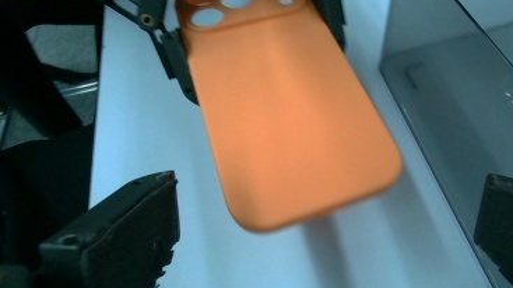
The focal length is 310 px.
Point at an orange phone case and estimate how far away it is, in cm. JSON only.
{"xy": [308, 158], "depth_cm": 12.4}
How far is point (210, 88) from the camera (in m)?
0.141
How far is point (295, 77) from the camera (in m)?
0.144
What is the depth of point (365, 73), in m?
0.241
